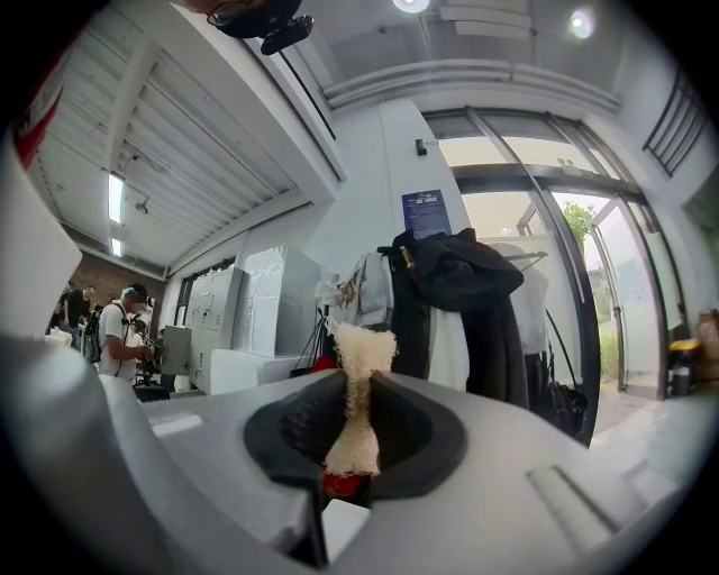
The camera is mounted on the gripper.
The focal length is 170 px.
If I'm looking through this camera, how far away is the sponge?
10 cm.
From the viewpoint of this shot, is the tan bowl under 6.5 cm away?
I can't see the tan bowl here.
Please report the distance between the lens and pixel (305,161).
112 cm.
